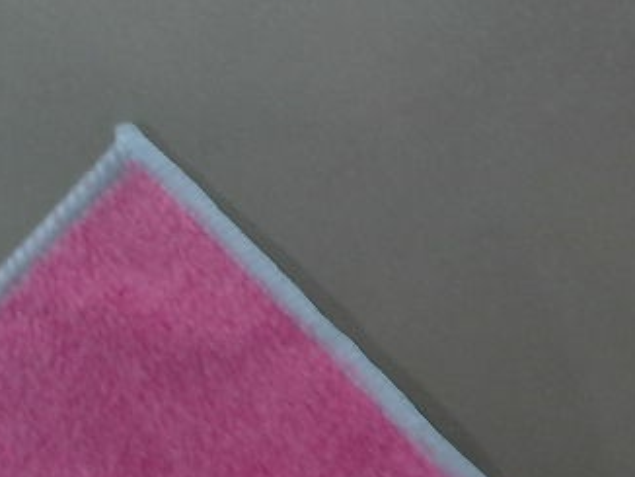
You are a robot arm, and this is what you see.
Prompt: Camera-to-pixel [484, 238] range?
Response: Around 21.0 cm.

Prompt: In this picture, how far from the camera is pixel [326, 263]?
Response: The camera is 21.9 cm from pixel [326, 263].

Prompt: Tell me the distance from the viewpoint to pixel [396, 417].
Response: I'd estimate 21.7 cm.

